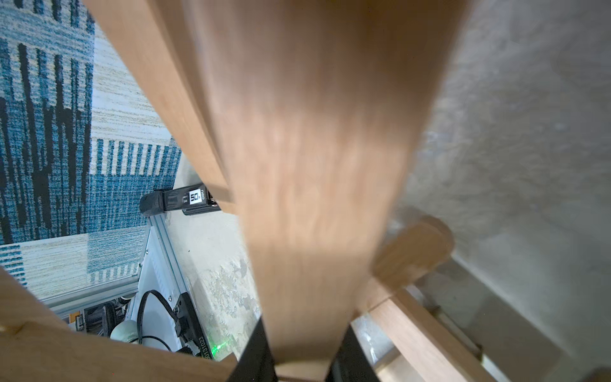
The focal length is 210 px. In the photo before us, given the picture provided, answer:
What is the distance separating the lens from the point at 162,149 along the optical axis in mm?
417

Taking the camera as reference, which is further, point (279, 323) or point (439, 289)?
point (439, 289)

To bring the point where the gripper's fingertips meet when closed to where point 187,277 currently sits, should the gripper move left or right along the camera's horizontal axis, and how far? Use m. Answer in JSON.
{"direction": "left", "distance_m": 0.193}

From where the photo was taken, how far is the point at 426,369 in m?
0.09

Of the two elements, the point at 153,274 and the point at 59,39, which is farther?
the point at 153,274

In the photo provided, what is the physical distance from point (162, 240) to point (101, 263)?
20.9 cm

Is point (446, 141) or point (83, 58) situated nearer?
point (446, 141)

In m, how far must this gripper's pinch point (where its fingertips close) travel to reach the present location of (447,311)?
0.08

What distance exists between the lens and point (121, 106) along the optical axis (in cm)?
33.7

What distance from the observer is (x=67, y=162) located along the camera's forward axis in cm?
34.3

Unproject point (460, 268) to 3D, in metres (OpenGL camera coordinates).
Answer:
(0.082, -0.039, -0.112)

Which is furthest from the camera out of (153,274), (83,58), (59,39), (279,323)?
(153,274)

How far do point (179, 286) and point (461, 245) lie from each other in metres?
0.43

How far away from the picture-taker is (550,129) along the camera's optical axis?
0.09 m

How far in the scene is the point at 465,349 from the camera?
3.56 inches

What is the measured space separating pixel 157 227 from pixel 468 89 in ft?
1.79

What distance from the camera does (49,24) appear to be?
24.8 cm

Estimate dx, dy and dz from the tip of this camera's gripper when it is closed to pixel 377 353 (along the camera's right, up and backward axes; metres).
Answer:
(0.050, -0.052, -0.048)

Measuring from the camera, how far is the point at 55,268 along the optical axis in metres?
0.45

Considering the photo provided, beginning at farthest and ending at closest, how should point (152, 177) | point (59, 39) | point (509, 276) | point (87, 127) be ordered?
point (152, 177) → point (87, 127) → point (59, 39) → point (509, 276)

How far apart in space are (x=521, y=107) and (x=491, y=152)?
0.02m

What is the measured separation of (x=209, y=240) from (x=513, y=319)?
0.30m

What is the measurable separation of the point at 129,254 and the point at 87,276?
3.52 inches

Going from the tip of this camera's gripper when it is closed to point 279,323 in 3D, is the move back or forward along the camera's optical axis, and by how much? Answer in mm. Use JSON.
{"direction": "back", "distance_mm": 39}

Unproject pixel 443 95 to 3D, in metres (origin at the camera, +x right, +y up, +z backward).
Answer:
(0.075, 0.047, -0.114)

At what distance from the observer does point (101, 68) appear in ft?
0.97

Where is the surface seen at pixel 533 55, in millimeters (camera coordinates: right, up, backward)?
(100, 54, -92)
